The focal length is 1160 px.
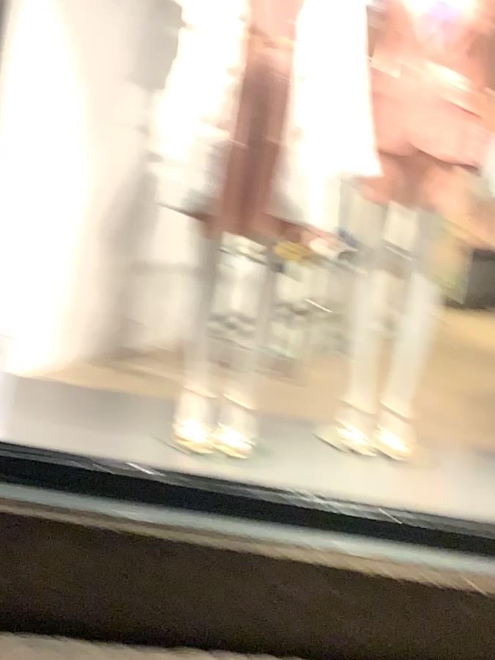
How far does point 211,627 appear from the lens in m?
3.15

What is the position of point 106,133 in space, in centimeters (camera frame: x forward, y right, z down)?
(350, -43, -60)

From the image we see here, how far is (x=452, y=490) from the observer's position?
370 centimetres

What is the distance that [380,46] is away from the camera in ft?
11.4

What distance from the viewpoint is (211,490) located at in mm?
3357

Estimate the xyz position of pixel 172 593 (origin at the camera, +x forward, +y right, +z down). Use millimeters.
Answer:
(3145, -201, 707)

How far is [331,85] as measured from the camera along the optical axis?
11.2 feet

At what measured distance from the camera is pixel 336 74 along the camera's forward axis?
3.42 meters

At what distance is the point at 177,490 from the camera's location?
10.9 ft

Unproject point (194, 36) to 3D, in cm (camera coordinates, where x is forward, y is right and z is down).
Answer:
(339, -16, -87)

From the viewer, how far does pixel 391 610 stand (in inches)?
124

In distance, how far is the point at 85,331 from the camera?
4294 mm
